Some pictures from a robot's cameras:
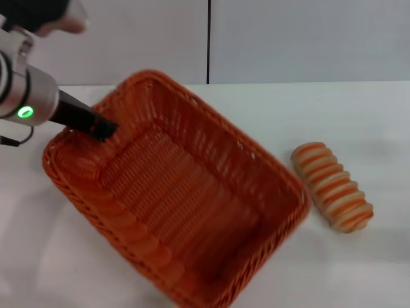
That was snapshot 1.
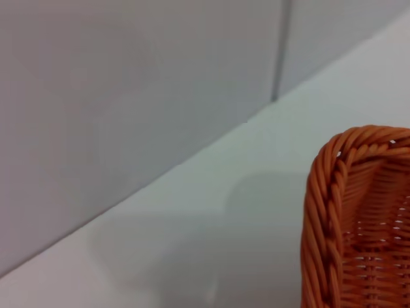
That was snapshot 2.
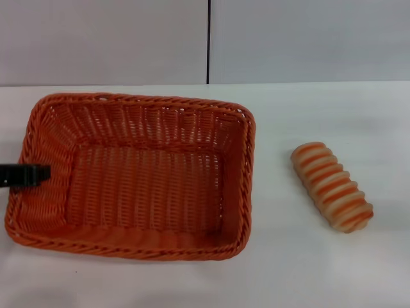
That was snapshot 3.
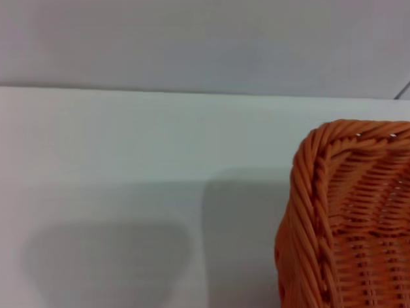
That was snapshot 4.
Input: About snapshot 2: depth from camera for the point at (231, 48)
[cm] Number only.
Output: 28.6
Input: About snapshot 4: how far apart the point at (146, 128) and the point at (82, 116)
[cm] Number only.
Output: 5.4
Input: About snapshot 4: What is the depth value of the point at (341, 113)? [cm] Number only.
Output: 40.6
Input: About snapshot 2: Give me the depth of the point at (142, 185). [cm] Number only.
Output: 34.1
